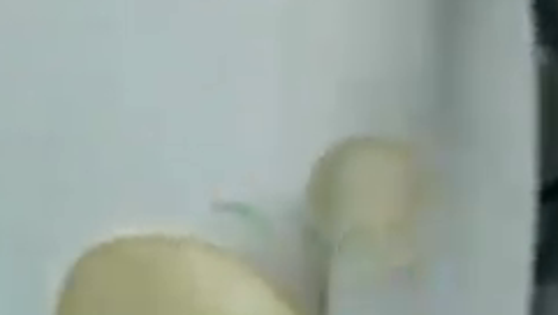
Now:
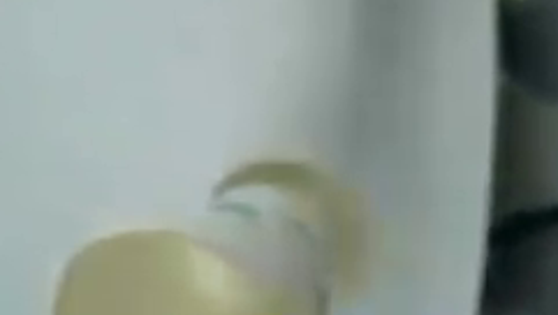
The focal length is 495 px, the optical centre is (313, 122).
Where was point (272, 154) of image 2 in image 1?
[350, 132]
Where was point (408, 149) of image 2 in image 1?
[465, 122]
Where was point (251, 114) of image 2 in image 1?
[330, 100]
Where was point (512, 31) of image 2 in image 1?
[548, 15]
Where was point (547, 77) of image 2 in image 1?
out of view
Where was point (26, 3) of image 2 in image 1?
[119, 16]
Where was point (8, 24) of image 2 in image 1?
[103, 35]
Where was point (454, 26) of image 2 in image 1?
[497, 15]
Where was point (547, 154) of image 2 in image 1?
out of view
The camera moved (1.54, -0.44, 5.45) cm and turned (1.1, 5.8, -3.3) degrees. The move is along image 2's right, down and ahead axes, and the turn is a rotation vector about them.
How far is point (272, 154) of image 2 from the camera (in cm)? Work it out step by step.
Match in image 1: (350, 132)
Lens distortion: small
Corrected for the turn = (350, 132) rotated by (-1.1, -5.8, 3.3) degrees = (299, 142)
Shift in x = 299 - 272 = 27 px
Pixels from centre = 299 - 313 = -14 px
Depth = (focal length × move right - pixels from centre × move ahead) / shift = (495 × 1.54 - (-14) × 5.45) / 27 = (762.3 - (-76.3)) / 27 = 838.6 / 27 = 31.1 cm
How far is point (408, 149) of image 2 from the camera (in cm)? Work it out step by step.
Match in image 1: (465, 122)
Lens distortion: small
Corrected for the turn = (465, 122) rotated by (-1.1, -5.8, 3.3) degrees = (411, 139)
Shift in y = 139 - 149 = -10 px
Pixels from centre = 139 - 122 = 17 px
Depth = (focal length × move down - pixels from centre × move ahead) / shift = (495 × (-0.44) - 17 × 5.45) / (-10) = (-217.8 - 92.65) / (-10) = -310.45 / (-10) = 31.0 cm
